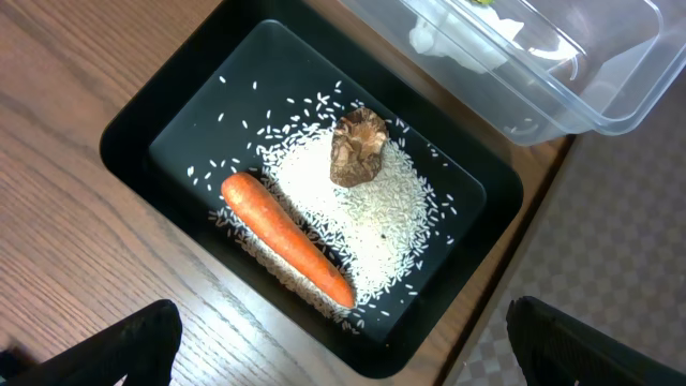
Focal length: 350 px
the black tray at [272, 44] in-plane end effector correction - Left: 6.2 cm / up: 5.6 cm.
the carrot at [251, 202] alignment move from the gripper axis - Left: 6.8 cm / down: 4.5 cm.
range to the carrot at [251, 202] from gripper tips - 17.4 cm.
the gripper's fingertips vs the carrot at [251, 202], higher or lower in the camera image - Lower.
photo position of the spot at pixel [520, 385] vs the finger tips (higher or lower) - Lower.
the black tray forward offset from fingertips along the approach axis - 25.1 cm.
